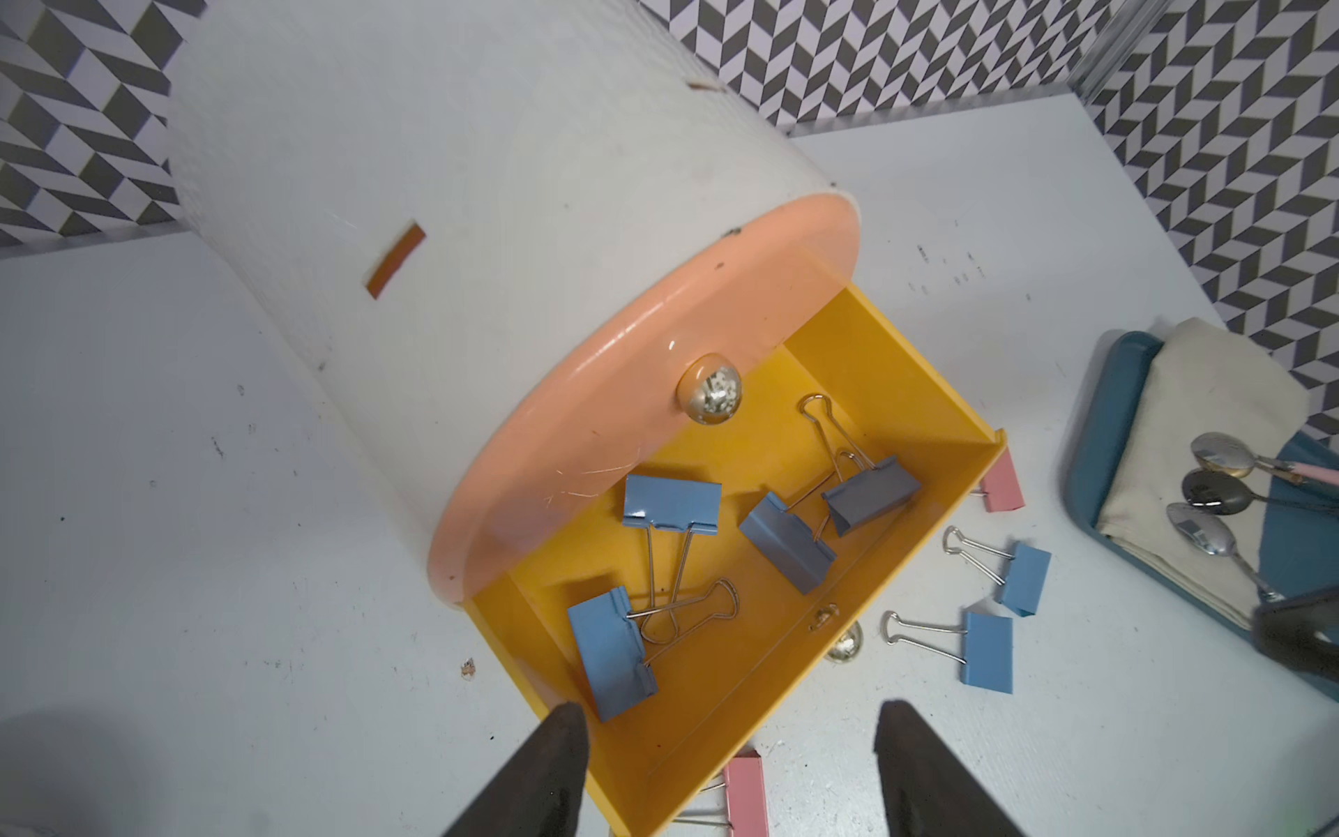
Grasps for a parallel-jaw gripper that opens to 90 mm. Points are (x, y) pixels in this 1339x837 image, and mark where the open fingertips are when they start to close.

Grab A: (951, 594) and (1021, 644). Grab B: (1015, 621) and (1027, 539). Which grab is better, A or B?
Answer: B

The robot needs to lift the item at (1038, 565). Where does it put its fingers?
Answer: [[996, 566], [1047, 594]]

